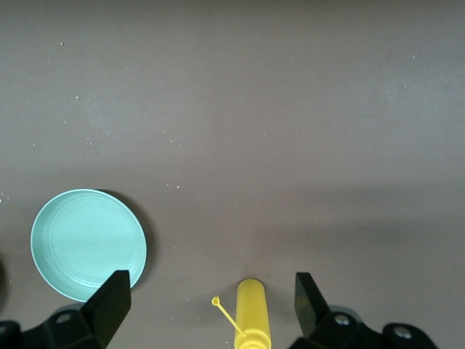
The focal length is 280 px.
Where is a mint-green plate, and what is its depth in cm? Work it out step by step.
Pixel: (89, 245)
Edge pixels: (33, 259), (140, 226)
Size in the image = sqrt((140 - 33)^2 + (259 - 226)^2) = 112 px
Real size: about 19.5 cm
Depth = focal length * real size / size in the image = 280 * 19.5 / 112 = 48.8 cm
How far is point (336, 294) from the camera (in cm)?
48.5
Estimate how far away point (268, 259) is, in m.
0.484
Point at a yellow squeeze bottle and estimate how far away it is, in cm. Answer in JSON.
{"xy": [253, 315], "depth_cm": 38.8}
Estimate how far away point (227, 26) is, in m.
0.441
